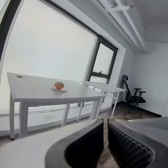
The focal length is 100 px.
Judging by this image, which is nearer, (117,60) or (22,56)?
(22,56)

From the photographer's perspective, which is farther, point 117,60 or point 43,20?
point 117,60

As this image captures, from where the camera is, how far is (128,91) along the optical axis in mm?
2843

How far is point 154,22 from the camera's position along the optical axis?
2.681 meters

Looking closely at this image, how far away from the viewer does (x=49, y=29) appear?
54.54 inches

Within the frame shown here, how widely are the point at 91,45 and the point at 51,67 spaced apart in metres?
0.991

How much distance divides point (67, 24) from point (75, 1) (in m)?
0.470

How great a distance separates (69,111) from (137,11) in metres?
3.175

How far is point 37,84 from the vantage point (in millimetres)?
874

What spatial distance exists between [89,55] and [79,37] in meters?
0.482

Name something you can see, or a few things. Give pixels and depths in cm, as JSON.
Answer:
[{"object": "white table", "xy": [36, 91], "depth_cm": 72.4}]

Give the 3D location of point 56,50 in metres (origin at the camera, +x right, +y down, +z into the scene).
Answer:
(-0.454, -0.526, 1.601)

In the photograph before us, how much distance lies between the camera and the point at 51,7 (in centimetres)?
125.3

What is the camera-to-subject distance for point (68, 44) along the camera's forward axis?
5.611ft

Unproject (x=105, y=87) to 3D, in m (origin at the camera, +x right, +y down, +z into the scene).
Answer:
(0.382, 0.071, 1.771)

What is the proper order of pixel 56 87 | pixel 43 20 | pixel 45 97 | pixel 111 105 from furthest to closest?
1. pixel 111 105
2. pixel 43 20
3. pixel 56 87
4. pixel 45 97

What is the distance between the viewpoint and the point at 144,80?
9.788ft

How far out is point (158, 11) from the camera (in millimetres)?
2058
